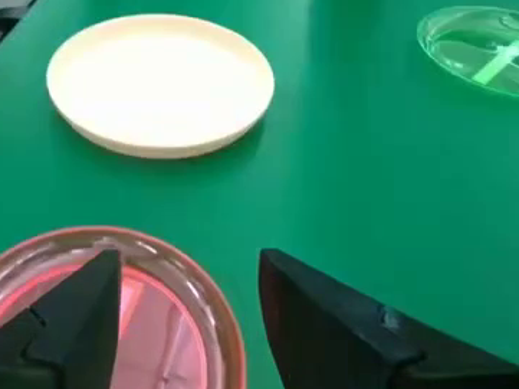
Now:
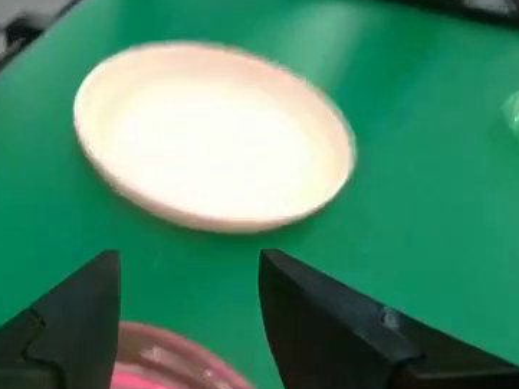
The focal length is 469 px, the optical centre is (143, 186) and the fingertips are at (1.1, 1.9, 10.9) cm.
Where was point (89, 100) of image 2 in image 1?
[58, 73]
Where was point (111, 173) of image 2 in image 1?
[83, 127]
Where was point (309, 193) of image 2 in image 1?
[246, 115]
